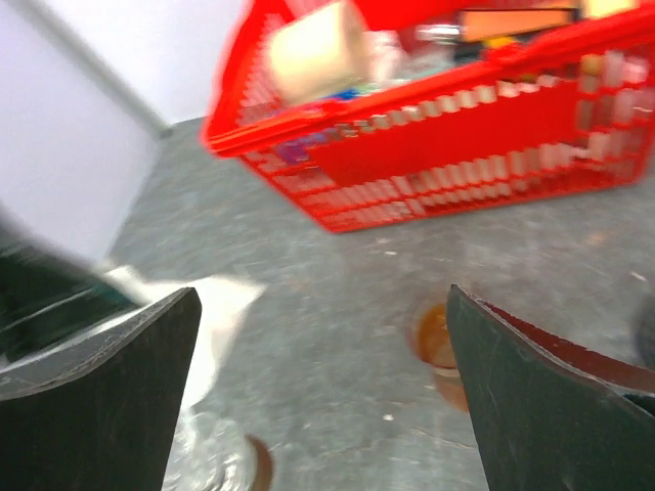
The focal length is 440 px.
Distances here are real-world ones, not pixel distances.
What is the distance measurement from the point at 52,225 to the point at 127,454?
2.948 ft

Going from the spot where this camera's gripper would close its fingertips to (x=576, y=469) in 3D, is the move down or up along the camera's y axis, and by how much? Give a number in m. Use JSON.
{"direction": "down", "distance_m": 0.020}

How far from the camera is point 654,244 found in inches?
17.22

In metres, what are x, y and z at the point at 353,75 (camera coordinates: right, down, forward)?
(0.032, -0.211, 0.544)

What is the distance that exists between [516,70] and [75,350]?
345mm

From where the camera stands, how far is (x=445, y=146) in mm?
433

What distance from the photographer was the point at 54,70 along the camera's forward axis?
2.796 feet

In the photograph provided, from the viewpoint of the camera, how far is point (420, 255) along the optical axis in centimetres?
55.3

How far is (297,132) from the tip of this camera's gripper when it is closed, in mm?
295

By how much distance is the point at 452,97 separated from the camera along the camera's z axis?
374 mm

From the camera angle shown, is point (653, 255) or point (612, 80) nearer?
point (612, 80)

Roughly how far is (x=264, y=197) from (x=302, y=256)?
15.7 centimetres

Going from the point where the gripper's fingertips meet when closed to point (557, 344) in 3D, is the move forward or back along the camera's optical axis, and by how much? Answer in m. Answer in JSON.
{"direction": "back", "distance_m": 0.054}

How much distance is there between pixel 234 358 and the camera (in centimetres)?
59.9

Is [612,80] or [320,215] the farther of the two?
[320,215]

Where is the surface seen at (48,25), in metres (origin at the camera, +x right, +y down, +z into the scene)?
(-0.531, -0.421, 0.833)

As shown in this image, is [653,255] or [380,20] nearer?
[653,255]

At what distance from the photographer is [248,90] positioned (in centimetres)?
52.9

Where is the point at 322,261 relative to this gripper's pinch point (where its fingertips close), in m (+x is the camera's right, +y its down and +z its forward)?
(-0.004, 0.004, 0.468)

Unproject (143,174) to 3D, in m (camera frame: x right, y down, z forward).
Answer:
(-0.428, -0.166, 1.024)

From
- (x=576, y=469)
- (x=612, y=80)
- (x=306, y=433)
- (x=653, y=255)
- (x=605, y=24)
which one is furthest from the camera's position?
(x=306, y=433)

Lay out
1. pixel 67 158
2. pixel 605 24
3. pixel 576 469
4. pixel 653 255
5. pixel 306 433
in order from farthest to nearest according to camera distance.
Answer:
pixel 67 158 > pixel 306 433 > pixel 653 255 > pixel 605 24 > pixel 576 469

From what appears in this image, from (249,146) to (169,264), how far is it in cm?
40.3

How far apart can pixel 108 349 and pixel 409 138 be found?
0.38 meters

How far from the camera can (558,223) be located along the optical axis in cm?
49.3

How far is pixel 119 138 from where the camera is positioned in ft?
3.19

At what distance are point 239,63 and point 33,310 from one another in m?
0.38
